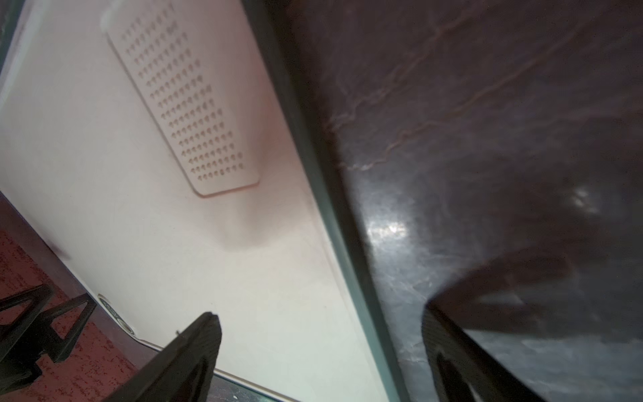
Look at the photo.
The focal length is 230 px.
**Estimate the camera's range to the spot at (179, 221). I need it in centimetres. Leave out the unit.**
11.9

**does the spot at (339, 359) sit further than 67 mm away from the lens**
yes

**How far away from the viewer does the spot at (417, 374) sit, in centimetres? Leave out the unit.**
11.8

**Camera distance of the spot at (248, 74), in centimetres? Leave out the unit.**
7.0

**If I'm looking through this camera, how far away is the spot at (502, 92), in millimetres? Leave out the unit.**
53

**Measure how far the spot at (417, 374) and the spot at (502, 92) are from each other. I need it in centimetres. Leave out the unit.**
12.7

